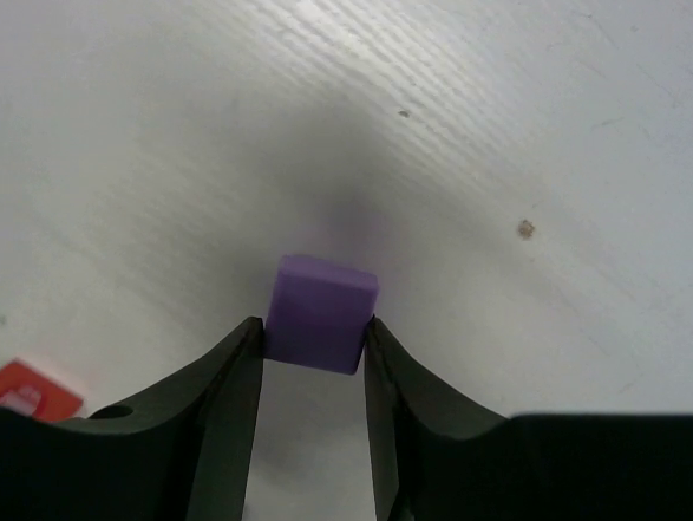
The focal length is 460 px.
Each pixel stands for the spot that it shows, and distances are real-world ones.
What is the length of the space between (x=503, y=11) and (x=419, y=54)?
26mm

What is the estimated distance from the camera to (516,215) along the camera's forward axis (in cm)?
15.4

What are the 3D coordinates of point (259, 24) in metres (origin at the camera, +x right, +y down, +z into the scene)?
(-0.025, -0.068, 0.135)

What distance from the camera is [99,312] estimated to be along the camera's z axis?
162 millimetres

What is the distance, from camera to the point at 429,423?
0.223 feet

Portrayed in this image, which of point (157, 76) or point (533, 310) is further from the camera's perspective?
point (533, 310)

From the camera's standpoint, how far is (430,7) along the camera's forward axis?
0.135 meters

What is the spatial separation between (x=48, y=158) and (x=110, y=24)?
0.152 feet

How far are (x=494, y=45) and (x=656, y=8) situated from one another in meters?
0.046

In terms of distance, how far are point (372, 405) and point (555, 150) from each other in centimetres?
9.8

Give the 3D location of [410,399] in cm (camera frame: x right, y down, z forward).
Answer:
(1.1, 2.5, 8.2)

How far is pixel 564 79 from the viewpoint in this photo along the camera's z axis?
141 mm

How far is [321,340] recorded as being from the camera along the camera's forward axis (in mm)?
137

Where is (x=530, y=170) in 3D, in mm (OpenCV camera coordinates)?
(59, -28, 149)

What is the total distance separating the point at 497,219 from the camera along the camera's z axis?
6.06 inches

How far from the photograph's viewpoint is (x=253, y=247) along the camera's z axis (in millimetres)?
155

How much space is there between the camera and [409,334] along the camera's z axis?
166mm

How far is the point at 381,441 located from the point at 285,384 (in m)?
0.085

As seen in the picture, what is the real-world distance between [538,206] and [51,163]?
15.8cm

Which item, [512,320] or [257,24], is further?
[512,320]
